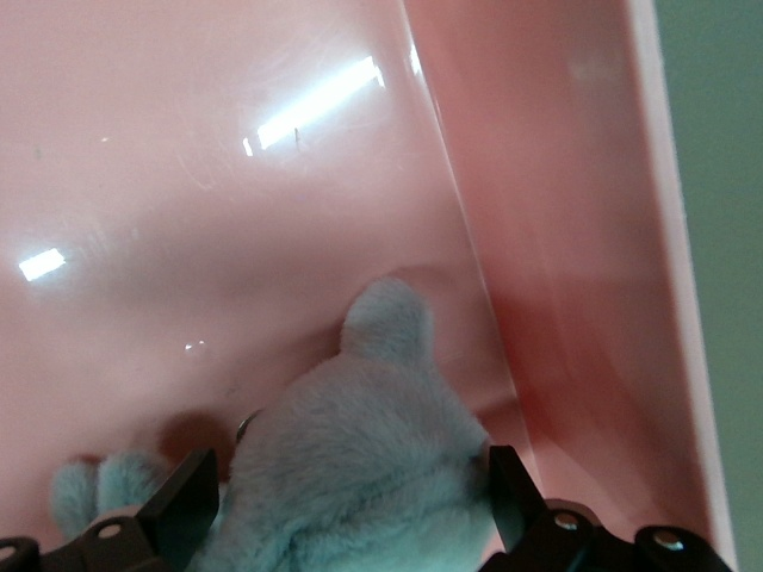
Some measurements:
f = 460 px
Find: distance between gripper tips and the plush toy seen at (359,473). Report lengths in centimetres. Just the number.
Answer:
4.6
